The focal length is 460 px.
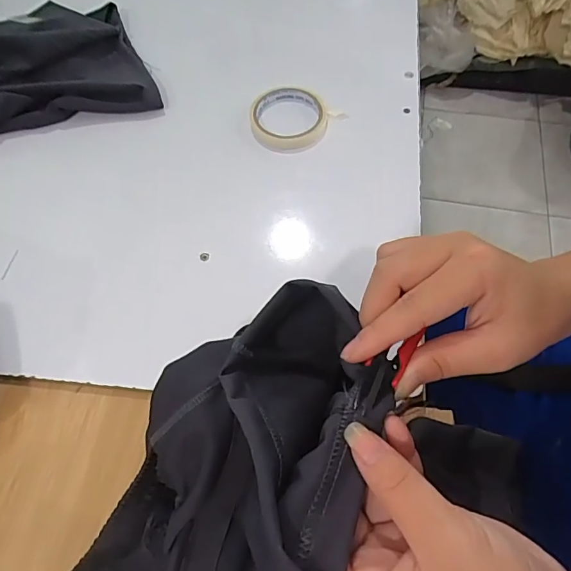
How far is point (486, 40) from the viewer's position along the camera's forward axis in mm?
1400

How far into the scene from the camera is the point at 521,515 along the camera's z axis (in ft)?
1.08

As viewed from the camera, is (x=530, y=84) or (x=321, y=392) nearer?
(x=321, y=392)

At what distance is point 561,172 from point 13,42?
151.4cm

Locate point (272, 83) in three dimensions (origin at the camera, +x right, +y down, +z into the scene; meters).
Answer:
(-0.036, -0.610, 1.327)

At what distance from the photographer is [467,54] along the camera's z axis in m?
1.45

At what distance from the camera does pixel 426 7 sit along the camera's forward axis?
1.45 metres

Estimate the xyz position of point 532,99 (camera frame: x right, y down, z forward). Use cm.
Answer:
(88.5, -66.5, 151.6)

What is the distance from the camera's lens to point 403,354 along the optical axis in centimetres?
23.9

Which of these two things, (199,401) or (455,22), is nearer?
(199,401)

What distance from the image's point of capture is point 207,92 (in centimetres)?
127.4

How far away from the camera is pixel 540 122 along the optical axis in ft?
4.92

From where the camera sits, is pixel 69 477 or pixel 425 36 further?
pixel 425 36

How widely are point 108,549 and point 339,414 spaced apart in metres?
0.23

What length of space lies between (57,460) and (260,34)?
1.12 metres

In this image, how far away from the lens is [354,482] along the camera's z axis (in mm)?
215

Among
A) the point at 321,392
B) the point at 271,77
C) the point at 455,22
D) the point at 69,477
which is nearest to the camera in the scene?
the point at 321,392

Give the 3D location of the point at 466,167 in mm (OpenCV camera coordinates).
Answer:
(622, -405, 1492)

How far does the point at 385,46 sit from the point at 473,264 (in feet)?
4.37

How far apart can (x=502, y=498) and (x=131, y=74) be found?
59.2 cm

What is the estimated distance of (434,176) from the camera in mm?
1482

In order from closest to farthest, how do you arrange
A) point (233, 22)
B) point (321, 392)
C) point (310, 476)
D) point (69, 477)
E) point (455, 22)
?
point (310, 476) → point (321, 392) → point (69, 477) → point (233, 22) → point (455, 22)
